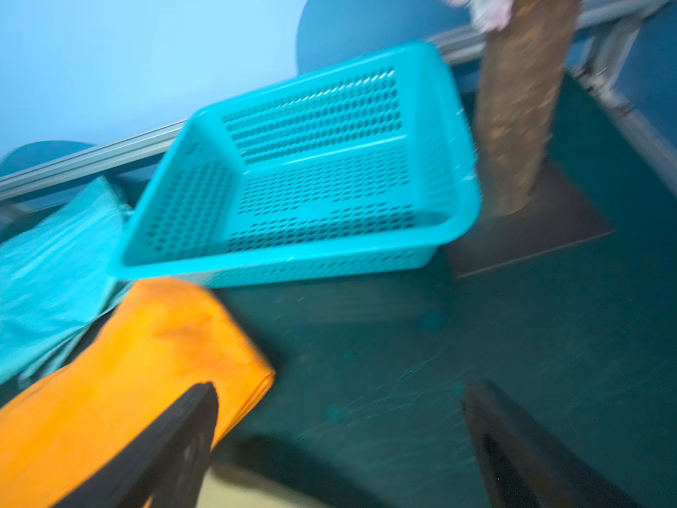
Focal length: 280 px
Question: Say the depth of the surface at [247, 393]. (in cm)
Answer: 25.9

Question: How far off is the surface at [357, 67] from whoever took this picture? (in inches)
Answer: 13.6

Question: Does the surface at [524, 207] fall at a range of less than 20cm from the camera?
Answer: No

